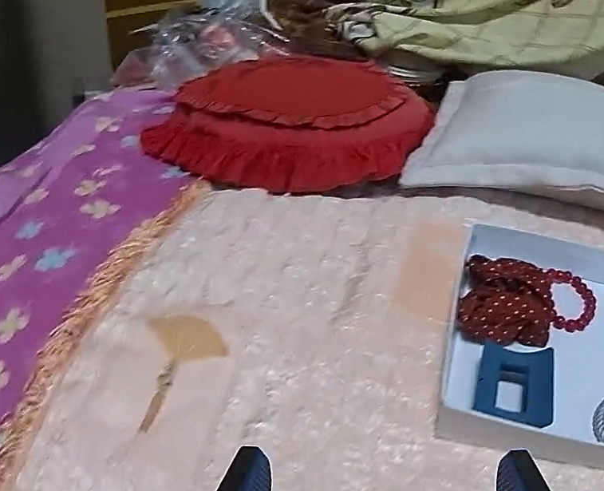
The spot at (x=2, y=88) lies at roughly 1263 millimeters from the camera.
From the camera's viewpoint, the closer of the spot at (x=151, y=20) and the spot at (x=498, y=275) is the spot at (x=498, y=275).
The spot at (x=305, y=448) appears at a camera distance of 267 millimeters.
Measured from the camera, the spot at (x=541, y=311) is 325 millimeters away.
